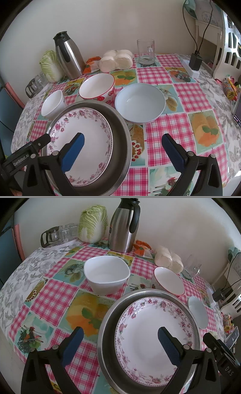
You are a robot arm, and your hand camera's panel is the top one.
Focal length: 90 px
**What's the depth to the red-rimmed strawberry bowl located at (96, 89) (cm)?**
That's 30.0 cm.

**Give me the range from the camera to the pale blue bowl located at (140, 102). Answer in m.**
It's about 0.230 m away.

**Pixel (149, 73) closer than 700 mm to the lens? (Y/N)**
Y

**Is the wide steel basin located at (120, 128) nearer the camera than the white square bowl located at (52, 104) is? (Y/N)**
Y

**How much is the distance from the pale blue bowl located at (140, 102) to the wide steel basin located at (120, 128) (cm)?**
Straight line: 9.5 cm.

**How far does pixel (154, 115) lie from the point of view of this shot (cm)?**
Close to 18.9 cm.

